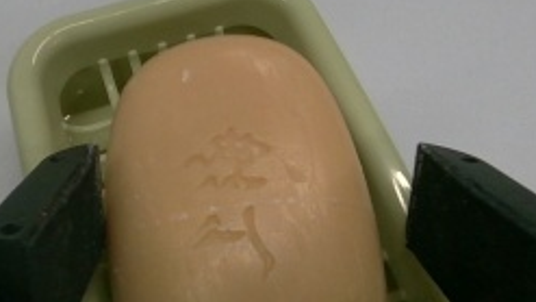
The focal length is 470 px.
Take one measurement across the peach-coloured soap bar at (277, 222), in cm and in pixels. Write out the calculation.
True size ≈ 4.7 cm
Endpoints: (109, 222), (374, 222)
Size in pixels = 374 − 109 = 265 px
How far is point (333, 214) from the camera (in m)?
0.080
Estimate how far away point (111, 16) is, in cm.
12.7
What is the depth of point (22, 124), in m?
0.113
